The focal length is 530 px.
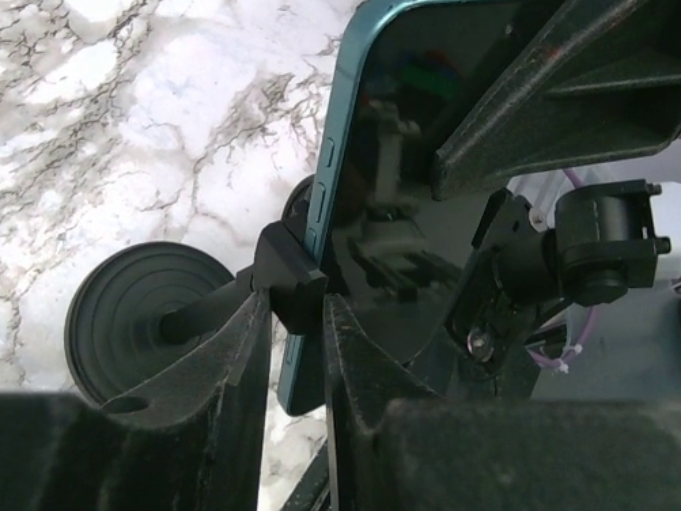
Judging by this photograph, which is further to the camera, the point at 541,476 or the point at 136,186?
the point at 136,186

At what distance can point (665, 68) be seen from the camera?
0.14 m

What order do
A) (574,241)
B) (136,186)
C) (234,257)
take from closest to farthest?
1. (136,186)
2. (234,257)
3. (574,241)

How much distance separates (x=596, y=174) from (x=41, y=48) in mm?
627

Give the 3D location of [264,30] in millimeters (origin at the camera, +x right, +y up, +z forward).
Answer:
(-64, 188, 437)

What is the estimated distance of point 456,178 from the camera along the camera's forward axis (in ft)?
0.44

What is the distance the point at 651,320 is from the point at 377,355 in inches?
27.15

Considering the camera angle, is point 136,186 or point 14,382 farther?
point 136,186

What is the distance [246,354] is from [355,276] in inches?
2.30

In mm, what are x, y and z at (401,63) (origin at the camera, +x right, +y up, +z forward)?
(12, 39, 108)

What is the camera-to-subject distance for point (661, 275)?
0.41m

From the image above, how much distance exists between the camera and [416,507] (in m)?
0.03

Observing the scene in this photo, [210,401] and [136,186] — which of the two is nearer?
[210,401]

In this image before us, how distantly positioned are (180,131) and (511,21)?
293 millimetres

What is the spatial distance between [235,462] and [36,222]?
0.899 ft

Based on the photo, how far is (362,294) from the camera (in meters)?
0.16

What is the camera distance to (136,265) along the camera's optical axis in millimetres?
312

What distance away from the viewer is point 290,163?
1.362 feet

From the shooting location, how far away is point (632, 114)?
0.510 feet

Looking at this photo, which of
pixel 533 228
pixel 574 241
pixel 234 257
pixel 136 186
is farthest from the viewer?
pixel 533 228

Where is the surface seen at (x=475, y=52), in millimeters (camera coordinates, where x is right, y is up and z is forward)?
(30, 46, 119)

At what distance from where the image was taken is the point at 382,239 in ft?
0.49

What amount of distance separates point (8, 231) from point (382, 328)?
23.0 centimetres
